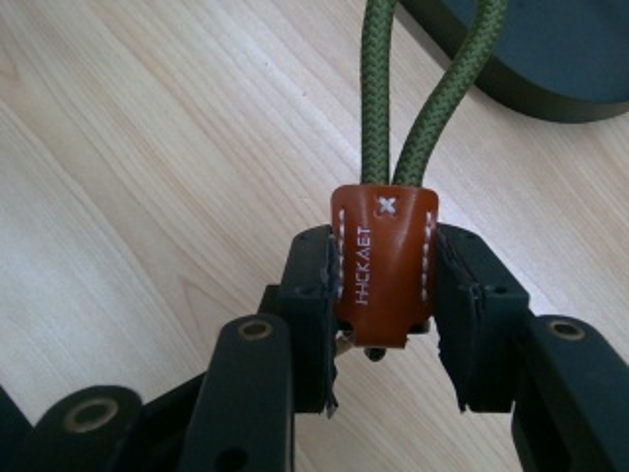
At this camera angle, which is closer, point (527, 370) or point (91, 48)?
point (527, 370)

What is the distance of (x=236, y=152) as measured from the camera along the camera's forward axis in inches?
8.93

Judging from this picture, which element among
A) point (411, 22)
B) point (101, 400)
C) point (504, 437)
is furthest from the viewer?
point (411, 22)

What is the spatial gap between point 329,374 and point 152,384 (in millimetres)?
169

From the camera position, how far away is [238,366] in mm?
63

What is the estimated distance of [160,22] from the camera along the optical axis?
236 mm

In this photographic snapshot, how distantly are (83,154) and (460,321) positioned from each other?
0.722 ft

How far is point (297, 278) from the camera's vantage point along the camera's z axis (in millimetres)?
81

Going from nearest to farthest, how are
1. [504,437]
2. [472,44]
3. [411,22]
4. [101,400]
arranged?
[101,400] → [472,44] → [504,437] → [411,22]

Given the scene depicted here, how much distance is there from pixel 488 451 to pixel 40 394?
224 millimetres

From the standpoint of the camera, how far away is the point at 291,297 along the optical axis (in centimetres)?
7.5

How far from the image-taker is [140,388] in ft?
0.71

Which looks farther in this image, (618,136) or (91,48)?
(91,48)

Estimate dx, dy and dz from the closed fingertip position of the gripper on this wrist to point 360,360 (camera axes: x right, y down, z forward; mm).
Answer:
(6, 56, 102)

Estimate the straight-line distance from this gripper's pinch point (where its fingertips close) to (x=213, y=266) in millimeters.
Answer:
130

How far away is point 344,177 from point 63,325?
16.0 cm

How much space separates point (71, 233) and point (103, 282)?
0.03 m

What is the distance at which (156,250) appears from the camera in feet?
0.73

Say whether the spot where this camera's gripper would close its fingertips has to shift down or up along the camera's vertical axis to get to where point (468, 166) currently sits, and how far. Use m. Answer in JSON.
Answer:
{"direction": "up", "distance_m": 0.043}

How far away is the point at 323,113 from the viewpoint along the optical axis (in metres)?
0.23

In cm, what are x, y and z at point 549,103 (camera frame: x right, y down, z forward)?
(11.7, -6.6, 20.3)

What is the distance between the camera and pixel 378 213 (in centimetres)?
9.1

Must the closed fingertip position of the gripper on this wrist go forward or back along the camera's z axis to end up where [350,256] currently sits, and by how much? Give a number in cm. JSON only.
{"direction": "back", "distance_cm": 1.8}

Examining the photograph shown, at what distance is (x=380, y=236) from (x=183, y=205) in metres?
0.16

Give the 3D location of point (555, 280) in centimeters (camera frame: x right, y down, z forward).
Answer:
(12.4, 2.3, 21.1)

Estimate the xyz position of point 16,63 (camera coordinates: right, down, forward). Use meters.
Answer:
(-0.157, -0.091, 0.238)
